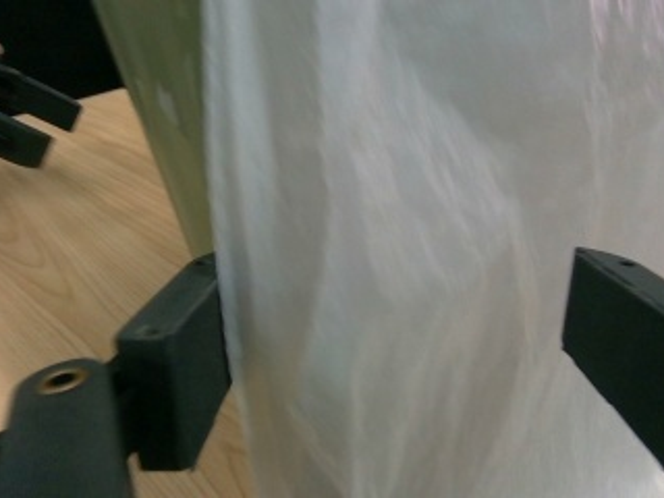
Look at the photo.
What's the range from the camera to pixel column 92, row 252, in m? 0.299 meters
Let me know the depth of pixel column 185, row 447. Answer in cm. 6.9 centimeters
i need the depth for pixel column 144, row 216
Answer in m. 0.329 meters
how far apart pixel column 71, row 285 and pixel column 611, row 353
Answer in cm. 28.2 centimeters
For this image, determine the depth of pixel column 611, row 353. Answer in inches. 3.1 inches
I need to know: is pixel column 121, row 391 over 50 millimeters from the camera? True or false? True
